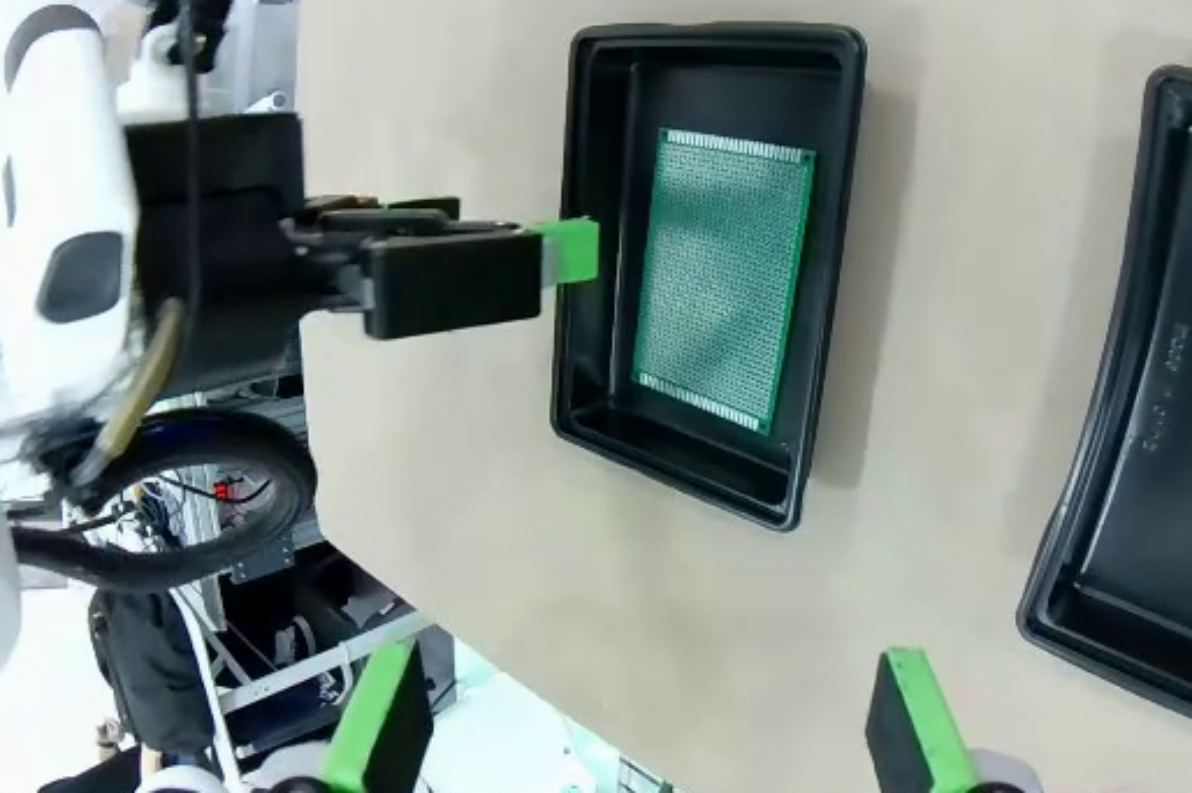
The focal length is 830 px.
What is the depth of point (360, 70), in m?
0.50
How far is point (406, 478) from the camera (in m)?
0.57
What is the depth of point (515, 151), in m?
0.42
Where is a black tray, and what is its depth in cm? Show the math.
Pixel: (764, 82)
Edges: (690, 492), (720, 24)
Apparent span = √((720 - 690)² + (492 - 24)²) = 469 px
True span ≈ 19.1 cm
Distance from the camera = focal length × true span / apparent span = 830 × 19.1 / 469 = 33.8 cm
